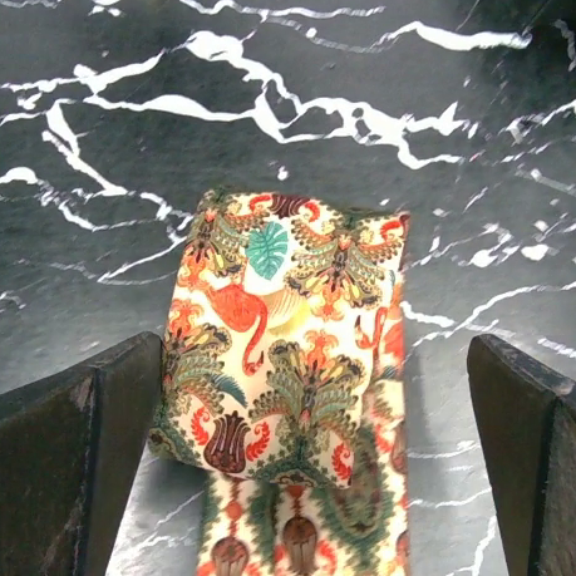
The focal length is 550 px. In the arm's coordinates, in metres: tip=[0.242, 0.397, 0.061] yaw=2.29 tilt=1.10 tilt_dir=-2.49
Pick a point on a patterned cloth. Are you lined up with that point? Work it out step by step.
Patterned cloth: at (282, 369)
Where the gripper would land, going straight down: (312, 344)
Gap right in the picture ~ -0.008 m
Gap up in the picture ~ -0.006 m
Picture right, in the arm's axes = (cos(yaw), sin(yaw)) = (cos(2.29), sin(2.29)) = (-0.659, 0.752)
Picture up, in the arm's axes = (-sin(yaw), cos(yaw)) = (-0.752, -0.659)
Move = gap right * picture right + gap up * picture up = -0.008 * (-0.659, 0.752) + (-0.006) * (-0.752, -0.659) = (0.010, -0.002) m
Target = tip + move = (0.242, 0.397) + (0.010, -0.002) = (0.252, 0.395) m
Distance to move = sqrt(0.010**2 + (-0.002)**2) = 0.010 m
Lined up (within 0.02 m)? 0.010 < 0.02, so yes
